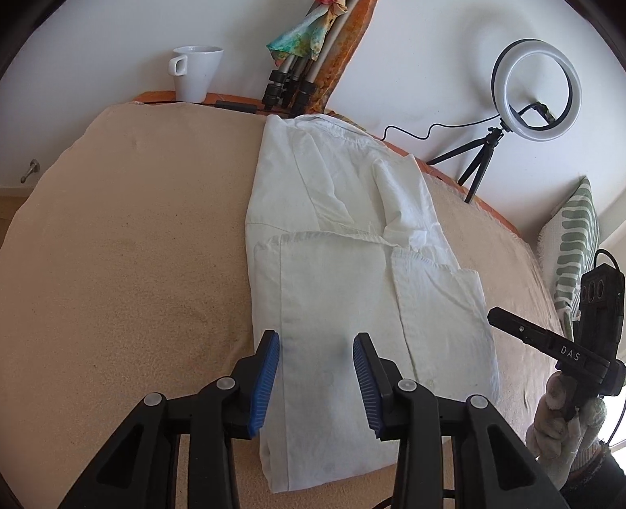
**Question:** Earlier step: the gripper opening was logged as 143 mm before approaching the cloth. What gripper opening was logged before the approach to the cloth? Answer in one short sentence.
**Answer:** The gripper opening was logged as 143 mm.

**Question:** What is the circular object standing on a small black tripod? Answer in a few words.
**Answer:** A ring light

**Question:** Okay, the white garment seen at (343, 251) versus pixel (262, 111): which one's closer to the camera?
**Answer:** white garment seen at (343, 251)

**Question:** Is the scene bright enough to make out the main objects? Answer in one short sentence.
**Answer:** Yes, the scene is bright enough to make out the main objects.

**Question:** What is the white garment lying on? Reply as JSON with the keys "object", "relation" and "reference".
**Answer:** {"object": "white garment", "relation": "on", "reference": "beige cloth"}

